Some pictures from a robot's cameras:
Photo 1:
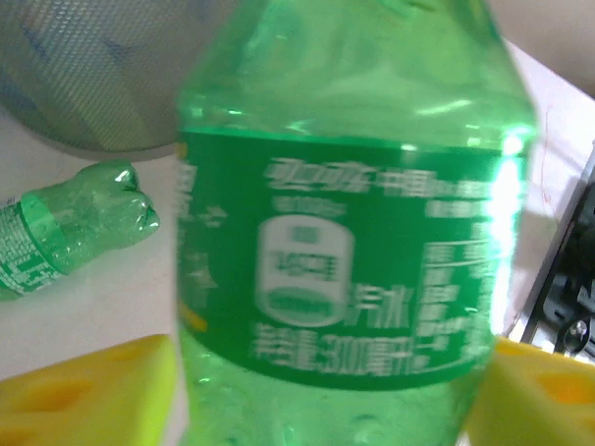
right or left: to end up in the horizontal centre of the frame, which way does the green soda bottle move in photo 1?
Right.
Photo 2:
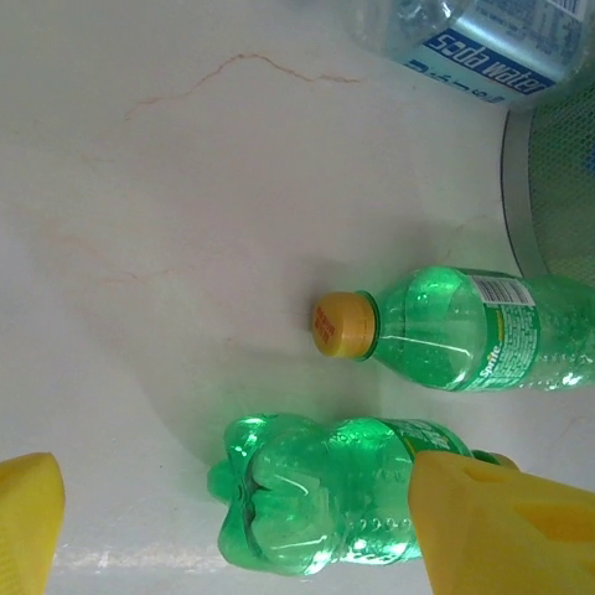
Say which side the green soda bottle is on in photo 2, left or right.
Right.
